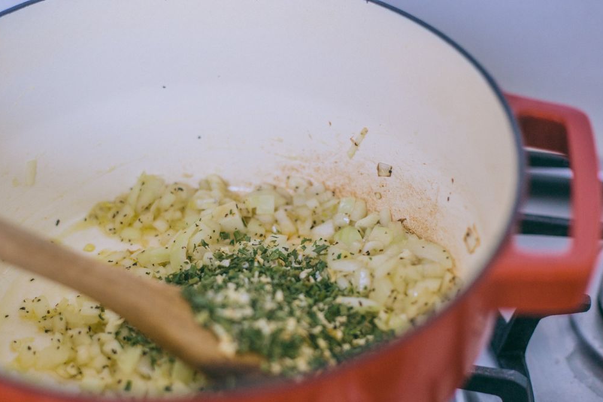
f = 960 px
Query: What's the depth of the pot handle at (x=587, y=215) in this frame?
Result: 362 millimetres
